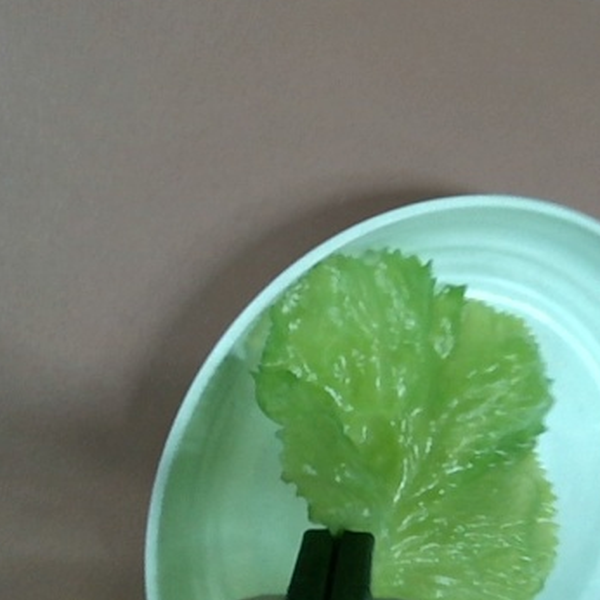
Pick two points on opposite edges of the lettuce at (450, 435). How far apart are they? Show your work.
Real size: about 6.7 cm
Opposite edges: (281, 454), (545, 426)
Size in the image = sqrt((545 - 281)^2 + (454 - 426)^2) = 265 px
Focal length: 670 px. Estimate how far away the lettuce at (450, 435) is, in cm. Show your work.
Distance = focal length * real size / size in the image = 670 * 6.7 / 265 = 16.9 cm
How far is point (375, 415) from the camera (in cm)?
16.0
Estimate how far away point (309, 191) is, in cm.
20.3
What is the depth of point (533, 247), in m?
0.211
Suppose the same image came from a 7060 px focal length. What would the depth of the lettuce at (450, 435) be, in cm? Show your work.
Distance = focal length * real size / size in the image = 7060 * 6.7 / 265 = 178.5 cm
